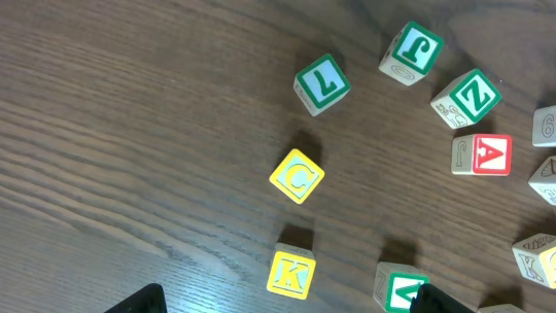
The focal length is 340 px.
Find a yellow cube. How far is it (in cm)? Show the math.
Pixel: (297, 176)
Endpoints: (281, 163), (313, 189)
Apparent span = √((313 - 281)² + (189 - 163)²) = 41 px
Actual span ≈ 3.0 cm
Depth = focal length × actual span / apparent span = 340 × 3.0 / 41 = 24.9 cm
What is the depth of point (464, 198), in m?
0.276
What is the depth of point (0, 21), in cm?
25.9
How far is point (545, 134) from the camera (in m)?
0.264
